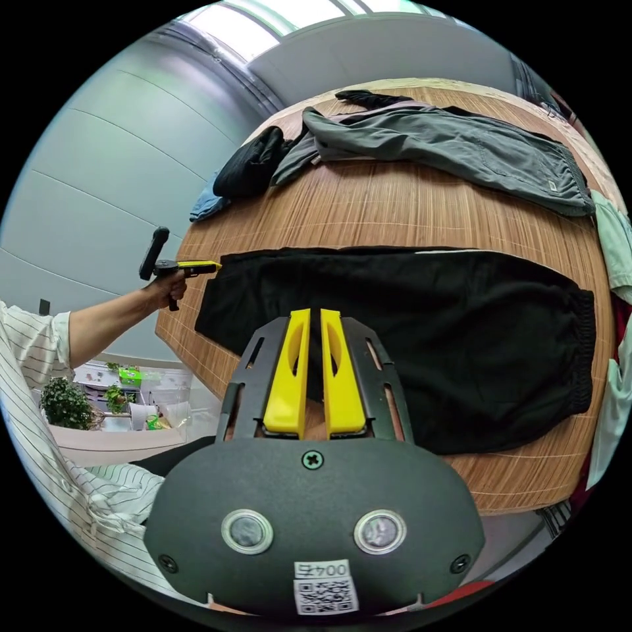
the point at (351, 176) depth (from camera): 34 centimeters
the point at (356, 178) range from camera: 33 centimeters
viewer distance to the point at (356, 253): 28 centimeters
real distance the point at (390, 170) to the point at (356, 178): 8 centimeters
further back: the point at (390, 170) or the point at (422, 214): The point at (390, 170)
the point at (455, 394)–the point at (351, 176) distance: 45 centimeters
